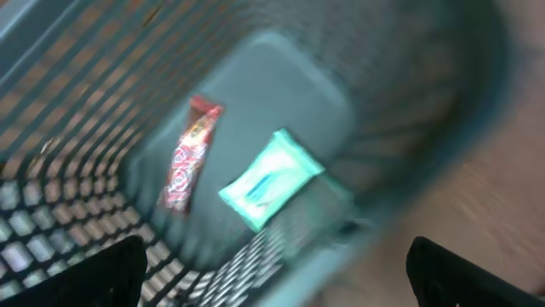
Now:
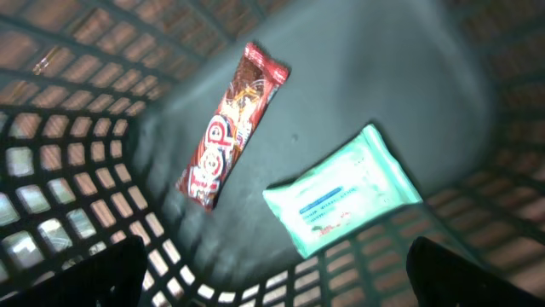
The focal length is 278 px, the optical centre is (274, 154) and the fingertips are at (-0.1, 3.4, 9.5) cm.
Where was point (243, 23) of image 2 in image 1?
[185, 85]
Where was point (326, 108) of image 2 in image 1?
[251, 125]
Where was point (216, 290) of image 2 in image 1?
[201, 272]
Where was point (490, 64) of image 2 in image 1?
[339, 79]
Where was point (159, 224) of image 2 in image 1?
[150, 231]
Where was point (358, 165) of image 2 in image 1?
[276, 156]
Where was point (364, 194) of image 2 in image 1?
[284, 175]
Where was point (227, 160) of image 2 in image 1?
[189, 175]
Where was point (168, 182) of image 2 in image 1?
[152, 201]
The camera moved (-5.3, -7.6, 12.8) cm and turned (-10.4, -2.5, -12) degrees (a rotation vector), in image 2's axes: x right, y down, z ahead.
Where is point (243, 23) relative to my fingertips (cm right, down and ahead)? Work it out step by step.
Same point in image 1: (185, 85)
Lens distortion: small
Corrected for the turn = (185, 85) rotated by (10.4, 2.5, 12) degrees = (215, 13)
Disparity in x = 215 - 243 = -28 px
Pixels from centre = 215 - 274 = -59 px
Depth = (focal length * move right - pixels from centre * move ahead) / disparity = (278 * (-5.3) - (-59) * 12.8) / (-28) = (-1473.4 - (-755.2)) / (-28) = -718.2 / (-28) = 25.7 cm
Right of the camera = (x - centre x) * depth / focal length = (243 - 274) * 25.7 / 278 = -2.9 cm
Down from the camera = (y - centre y) * depth / focal length = (23 - 154) * 25.7 / 278 = -12.1 cm
From the fingertips = (right, down, depth) - fingertips = (-2.9, -12.1, 25.7) - (-0.1, 3.4, 9.5) = (-2.8, -15.5, 16.2) cm
Would closing now pinch that exact spot? no
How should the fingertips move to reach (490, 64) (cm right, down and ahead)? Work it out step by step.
Same point in image 1: (339, 79)
Lens distortion: small
Corrected for the turn = (339, 79) rotated by (10.4, 2.5, 12) degrees = (377, 39)
Disparity in x = 377 - 490 = -113 px
Pixels from centre = 377 - 274 = 103 px
Depth = (focal length * move right - pixels from centre * move ahead) / disparity = (278 * (-5.3) - 103 * 12.8) / (-113) = (-1473.4 - 1318.4) / (-113) = -2791.8 / (-113) = 24.7 cm
Right of the camera ≈ 19.5 cm
Down from the camera ≈ -8.1 cm
From the fingertips = (right, down, depth) - fingertips = (19.5, -8.1, 24.7) - (-0.1, 3.4, 9.5) = (19.6, -11.5, 15.2) cm
Would closing now pinch that exact spot? no
